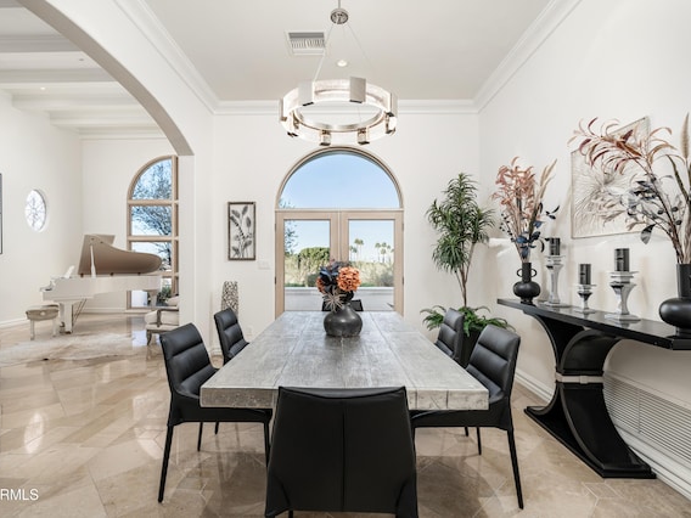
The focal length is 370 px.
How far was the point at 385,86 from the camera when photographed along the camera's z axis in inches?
185

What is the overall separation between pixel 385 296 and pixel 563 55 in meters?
3.37

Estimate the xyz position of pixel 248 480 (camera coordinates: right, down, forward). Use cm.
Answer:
(-56, 129, 215)

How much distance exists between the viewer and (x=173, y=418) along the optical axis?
1.96 metres

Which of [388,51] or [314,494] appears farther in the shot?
[388,51]

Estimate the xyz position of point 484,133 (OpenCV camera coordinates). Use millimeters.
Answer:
(1844, -1667, 4941)

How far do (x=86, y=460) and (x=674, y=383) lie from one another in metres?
3.58

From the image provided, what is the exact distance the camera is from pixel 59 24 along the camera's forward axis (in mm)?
2479

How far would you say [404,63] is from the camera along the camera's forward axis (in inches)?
162

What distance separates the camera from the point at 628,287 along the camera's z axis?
7.33ft

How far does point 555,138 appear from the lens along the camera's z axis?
3.30 meters

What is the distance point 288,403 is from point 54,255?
8589 mm

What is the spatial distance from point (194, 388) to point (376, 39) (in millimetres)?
3491

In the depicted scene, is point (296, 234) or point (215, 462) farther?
point (296, 234)

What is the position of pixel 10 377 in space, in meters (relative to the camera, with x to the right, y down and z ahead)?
(-3.62, 1.28, 3.98)

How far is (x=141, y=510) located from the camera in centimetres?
189

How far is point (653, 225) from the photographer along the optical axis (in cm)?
195

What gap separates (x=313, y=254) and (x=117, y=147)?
6.08 m

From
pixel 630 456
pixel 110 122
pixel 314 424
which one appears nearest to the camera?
pixel 314 424

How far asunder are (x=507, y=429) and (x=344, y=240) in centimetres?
369

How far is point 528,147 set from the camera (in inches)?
148

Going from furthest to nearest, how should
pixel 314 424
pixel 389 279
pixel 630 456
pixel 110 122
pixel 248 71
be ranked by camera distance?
pixel 110 122 > pixel 389 279 > pixel 248 71 > pixel 630 456 > pixel 314 424

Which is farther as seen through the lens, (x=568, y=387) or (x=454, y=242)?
(x=454, y=242)
